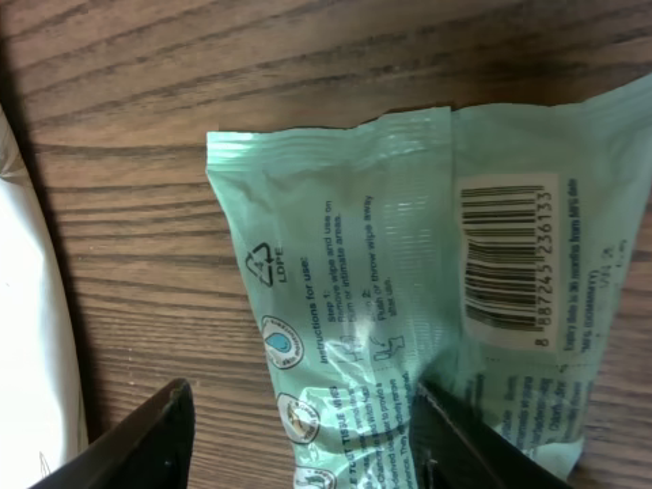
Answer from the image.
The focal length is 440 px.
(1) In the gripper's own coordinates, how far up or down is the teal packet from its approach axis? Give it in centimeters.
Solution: 3.8 up
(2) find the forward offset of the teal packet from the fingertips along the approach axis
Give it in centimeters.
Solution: 0.9
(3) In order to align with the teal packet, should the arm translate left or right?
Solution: right
